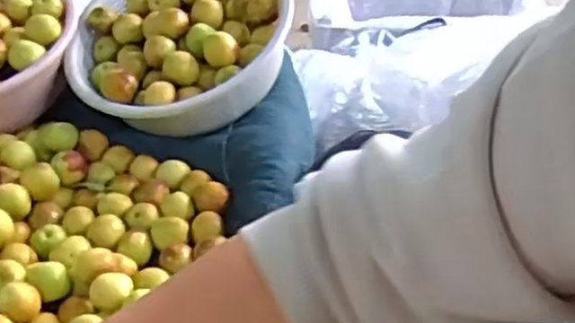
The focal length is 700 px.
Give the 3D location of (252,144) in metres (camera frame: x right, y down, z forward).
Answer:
(-0.035, -0.016, 0.681)

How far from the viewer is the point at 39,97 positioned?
0.728 metres

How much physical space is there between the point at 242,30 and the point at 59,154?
0.761 ft

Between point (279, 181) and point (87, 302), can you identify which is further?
point (279, 181)

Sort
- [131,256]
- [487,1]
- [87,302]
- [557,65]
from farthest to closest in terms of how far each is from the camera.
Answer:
[487,1] > [131,256] > [87,302] > [557,65]

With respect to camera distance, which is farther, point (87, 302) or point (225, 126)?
point (225, 126)

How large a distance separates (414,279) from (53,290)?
0.352 metres

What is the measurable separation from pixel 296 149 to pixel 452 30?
50.3 cm

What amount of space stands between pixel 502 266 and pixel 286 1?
50.5cm

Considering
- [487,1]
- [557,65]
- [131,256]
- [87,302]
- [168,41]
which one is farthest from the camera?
[487,1]

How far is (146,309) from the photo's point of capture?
37.7cm

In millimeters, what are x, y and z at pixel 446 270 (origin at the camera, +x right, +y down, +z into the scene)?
(71, 49, 312)

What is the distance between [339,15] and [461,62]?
53.8 cm

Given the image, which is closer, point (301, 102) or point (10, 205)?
point (10, 205)

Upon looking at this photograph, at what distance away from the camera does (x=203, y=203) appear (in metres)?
0.659

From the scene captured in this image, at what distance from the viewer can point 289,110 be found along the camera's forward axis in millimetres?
729

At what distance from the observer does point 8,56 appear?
2.356 feet

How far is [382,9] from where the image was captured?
1.523 meters

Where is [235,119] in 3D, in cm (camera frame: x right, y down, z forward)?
(-5.5, -4.4, 73.4)

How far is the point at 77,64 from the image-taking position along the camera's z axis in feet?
2.432

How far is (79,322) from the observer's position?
1.705 ft

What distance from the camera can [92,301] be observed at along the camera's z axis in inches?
21.73

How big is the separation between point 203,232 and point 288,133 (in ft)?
0.434
